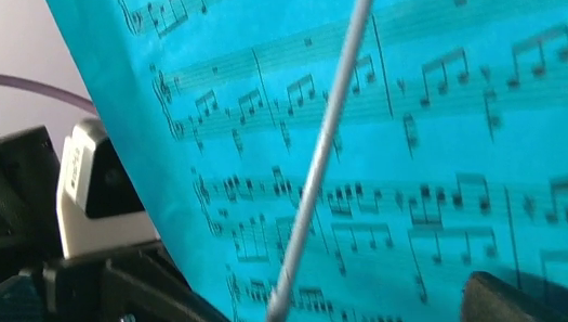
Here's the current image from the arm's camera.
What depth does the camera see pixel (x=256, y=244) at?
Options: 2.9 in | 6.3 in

6.3 in

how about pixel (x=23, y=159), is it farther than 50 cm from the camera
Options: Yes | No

No

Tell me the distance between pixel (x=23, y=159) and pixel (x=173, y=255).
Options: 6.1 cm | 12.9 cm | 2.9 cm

12.9 cm

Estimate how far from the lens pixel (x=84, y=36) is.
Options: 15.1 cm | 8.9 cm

15.1 cm

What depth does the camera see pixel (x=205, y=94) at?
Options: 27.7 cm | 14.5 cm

14.5 cm

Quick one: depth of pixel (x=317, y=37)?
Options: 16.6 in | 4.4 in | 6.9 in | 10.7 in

4.4 in

